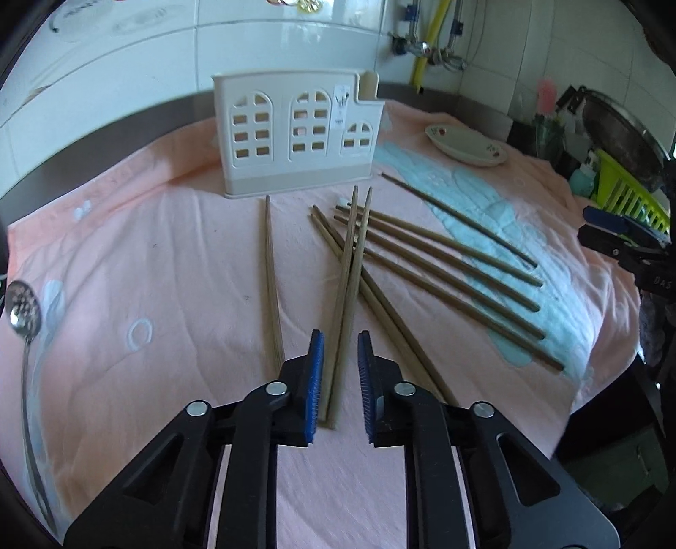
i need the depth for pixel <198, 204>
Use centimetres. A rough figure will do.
26 centimetres
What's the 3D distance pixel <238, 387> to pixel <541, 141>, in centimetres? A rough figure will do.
77 centimetres
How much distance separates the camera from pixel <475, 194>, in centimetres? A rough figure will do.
35 centimetres
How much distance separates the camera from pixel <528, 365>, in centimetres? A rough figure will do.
16 centimetres
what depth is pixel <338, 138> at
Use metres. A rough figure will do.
0.27 metres
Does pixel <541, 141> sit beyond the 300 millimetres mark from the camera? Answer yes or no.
yes
